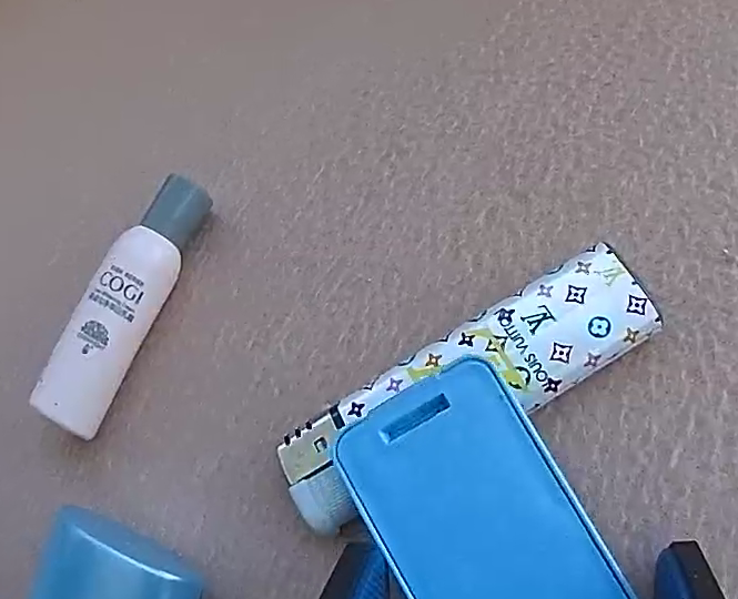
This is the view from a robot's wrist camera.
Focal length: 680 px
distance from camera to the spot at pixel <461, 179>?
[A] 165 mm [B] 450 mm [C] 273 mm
A
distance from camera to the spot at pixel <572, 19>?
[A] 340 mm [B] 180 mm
B
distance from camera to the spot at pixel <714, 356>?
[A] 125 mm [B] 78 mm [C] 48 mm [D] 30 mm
A
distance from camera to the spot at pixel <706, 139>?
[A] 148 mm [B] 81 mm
A
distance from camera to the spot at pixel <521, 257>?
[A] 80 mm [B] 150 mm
B
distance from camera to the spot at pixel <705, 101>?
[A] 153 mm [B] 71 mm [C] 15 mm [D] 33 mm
A
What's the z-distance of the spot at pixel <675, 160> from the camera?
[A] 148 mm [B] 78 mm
A
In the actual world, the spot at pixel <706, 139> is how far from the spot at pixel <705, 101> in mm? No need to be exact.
13 mm.
